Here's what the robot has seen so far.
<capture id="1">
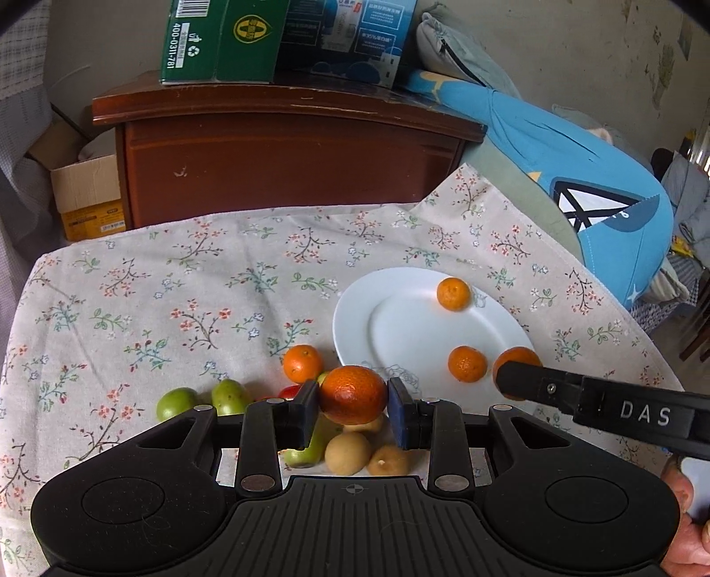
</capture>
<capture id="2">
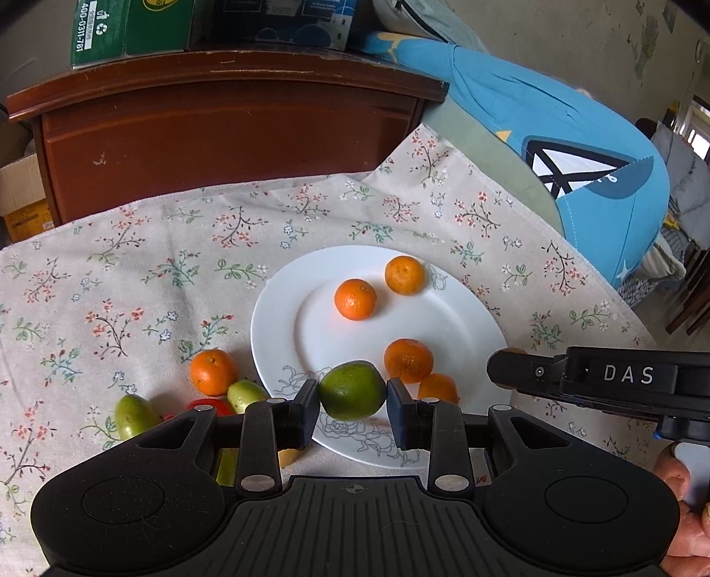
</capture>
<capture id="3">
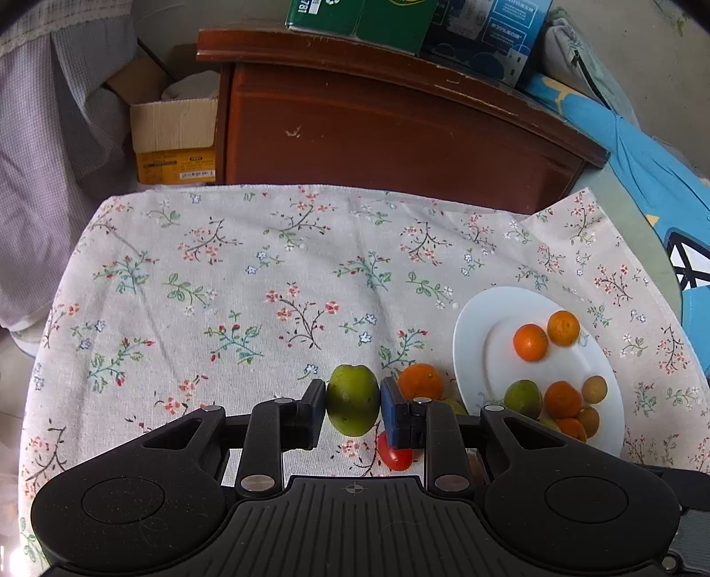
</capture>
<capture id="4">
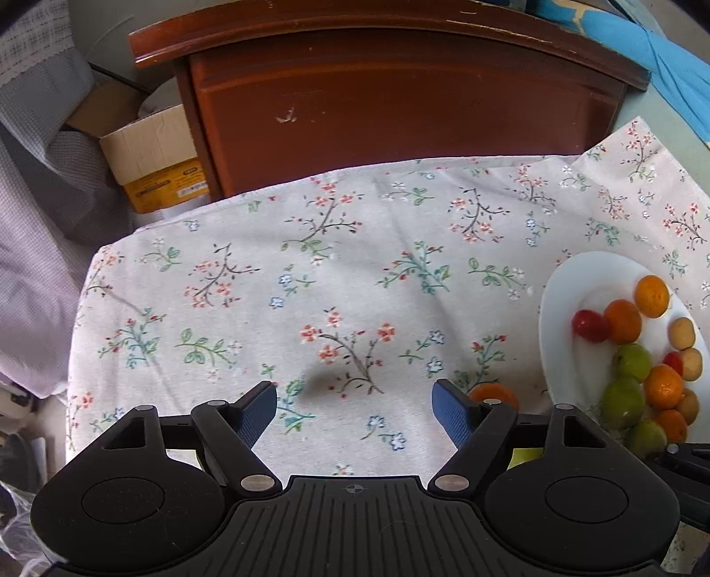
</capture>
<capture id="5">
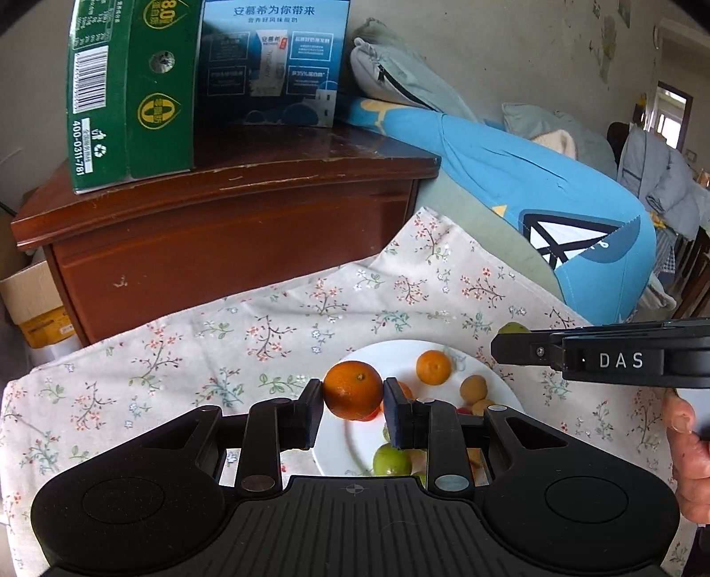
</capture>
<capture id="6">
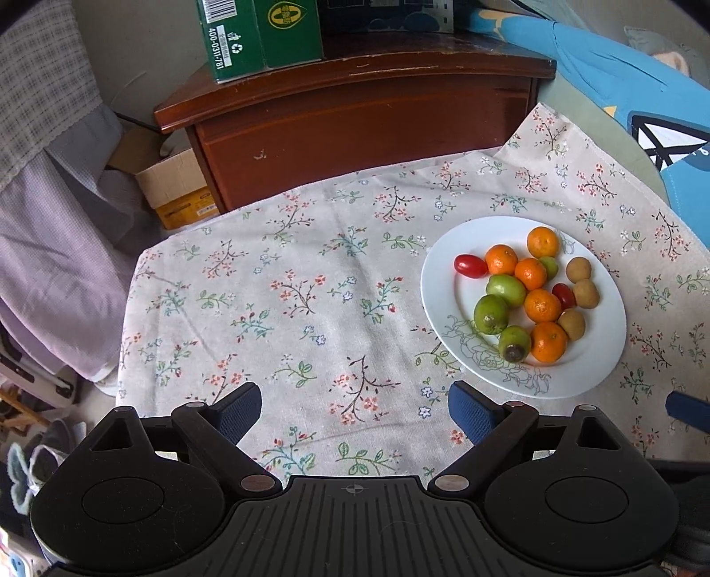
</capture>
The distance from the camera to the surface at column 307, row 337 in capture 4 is 19.7cm.
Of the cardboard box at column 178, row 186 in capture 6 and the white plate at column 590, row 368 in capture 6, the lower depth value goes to the white plate.
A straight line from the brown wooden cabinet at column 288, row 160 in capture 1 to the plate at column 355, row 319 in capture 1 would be 20.6cm long.
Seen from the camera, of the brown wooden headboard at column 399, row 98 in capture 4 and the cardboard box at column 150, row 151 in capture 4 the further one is the cardboard box.
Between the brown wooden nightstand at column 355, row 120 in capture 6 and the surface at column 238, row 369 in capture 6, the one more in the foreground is the surface at column 238, row 369 in capture 6.
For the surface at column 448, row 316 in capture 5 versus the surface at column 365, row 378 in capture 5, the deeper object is the surface at column 448, row 316 in capture 5.
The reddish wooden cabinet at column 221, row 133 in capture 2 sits 28.7cm from the camera.
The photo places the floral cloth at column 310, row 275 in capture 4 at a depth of 22.0cm.
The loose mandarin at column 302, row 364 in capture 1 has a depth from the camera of 23.2cm.
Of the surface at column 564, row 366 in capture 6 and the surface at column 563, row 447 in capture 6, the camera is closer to the surface at column 563, row 447 in capture 6.
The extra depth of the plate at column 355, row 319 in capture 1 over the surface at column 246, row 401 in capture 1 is 9.2cm.
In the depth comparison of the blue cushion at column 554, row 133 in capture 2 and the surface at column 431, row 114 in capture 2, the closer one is the blue cushion at column 554, row 133 in capture 2.
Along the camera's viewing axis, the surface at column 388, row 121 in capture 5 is 46.0cm out.
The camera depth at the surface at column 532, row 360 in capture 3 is 25.2cm.
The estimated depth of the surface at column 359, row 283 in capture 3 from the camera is 27.1cm.
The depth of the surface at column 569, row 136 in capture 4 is 28.0cm.
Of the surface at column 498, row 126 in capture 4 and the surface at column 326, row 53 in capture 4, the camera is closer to the surface at column 326, row 53 in capture 4.
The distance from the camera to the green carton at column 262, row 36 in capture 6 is 23.0cm.
